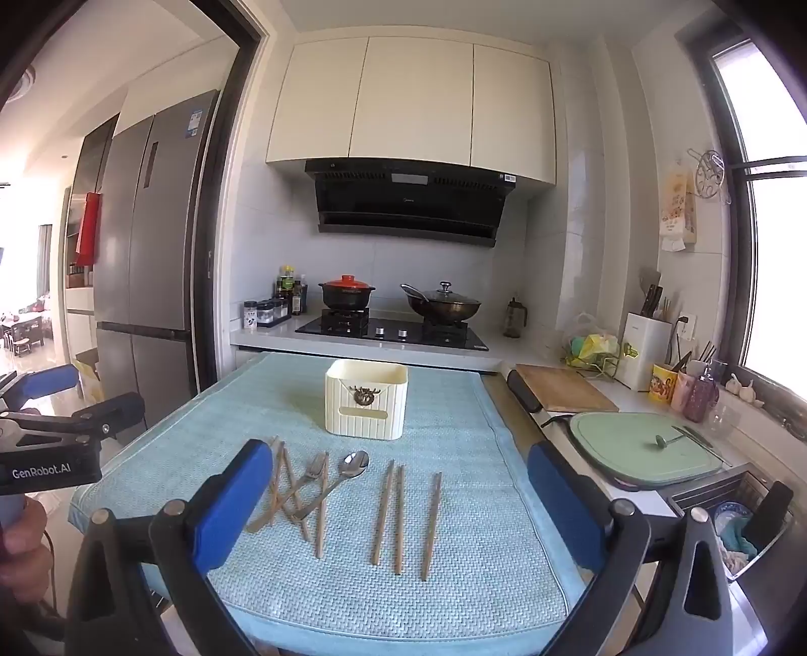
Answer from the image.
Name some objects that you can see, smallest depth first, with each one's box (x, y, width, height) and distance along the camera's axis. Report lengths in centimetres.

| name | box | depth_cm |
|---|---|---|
| green cutting board | [569, 412, 153, 76] | 46.0 |
| metal spoon | [272, 453, 53, 62] | 47.5 |
| metal spoon | [292, 451, 77, 69] | 49.1 |
| cream plastic basket | [325, 359, 83, 81] | 57.8 |
| wooden cutting board | [515, 364, 104, 49] | 72.1 |
| black wok | [400, 282, 81, 43] | 117.9 |
| black pot with red lid | [319, 275, 56, 36] | 124.6 |
| black range hood | [305, 158, 210, 88] | 127.9 |
| black gas stove | [296, 309, 193, 42] | 128.0 |

